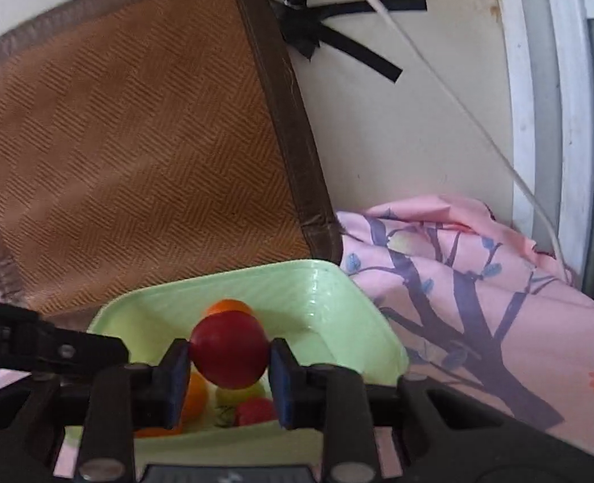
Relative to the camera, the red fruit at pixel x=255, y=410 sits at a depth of 20.1cm.
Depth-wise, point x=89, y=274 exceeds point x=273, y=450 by 24.6cm.
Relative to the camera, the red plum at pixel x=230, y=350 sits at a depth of 13.3cm.
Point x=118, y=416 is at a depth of 6.8cm.
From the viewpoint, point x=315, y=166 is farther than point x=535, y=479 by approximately 36.3cm.
